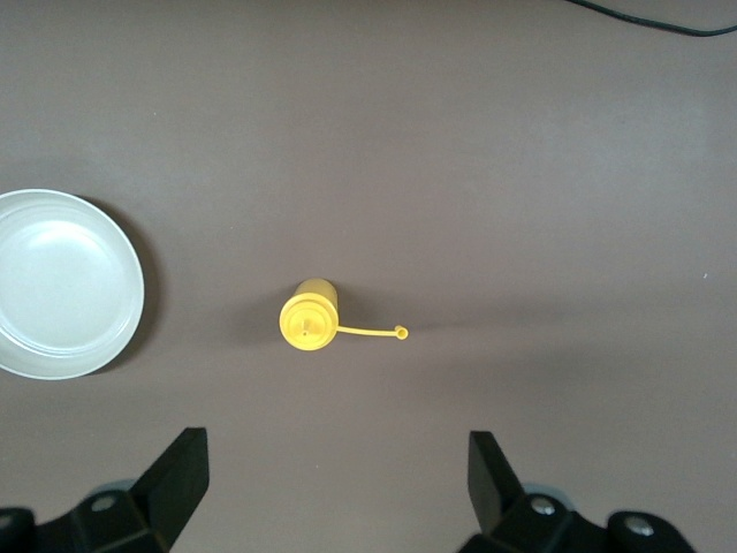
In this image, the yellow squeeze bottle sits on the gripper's left.
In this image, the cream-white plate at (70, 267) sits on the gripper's left.
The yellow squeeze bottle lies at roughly 349 millimetres from the camera.
